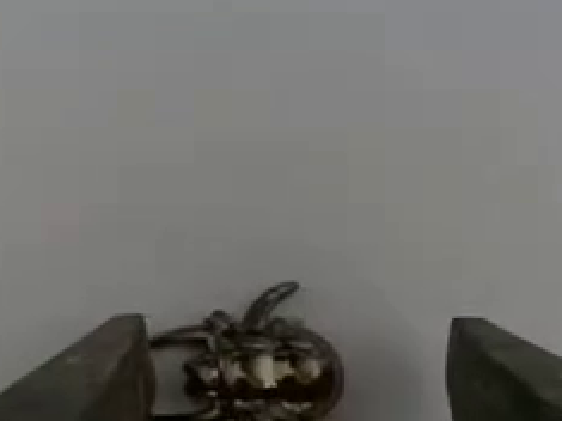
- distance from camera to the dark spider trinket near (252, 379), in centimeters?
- Roughly 10.1 centimeters from the viewpoint.
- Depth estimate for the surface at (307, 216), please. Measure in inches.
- The surface at (307, 216) sits about 4.3 inches away.
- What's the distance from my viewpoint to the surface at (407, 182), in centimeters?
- It's roughly 11.4 centimeters from the lens.
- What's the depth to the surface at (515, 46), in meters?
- I'd estimate 0.125 meters.
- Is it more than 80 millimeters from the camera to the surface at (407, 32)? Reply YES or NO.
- YES
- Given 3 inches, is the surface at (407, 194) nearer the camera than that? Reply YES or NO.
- NO
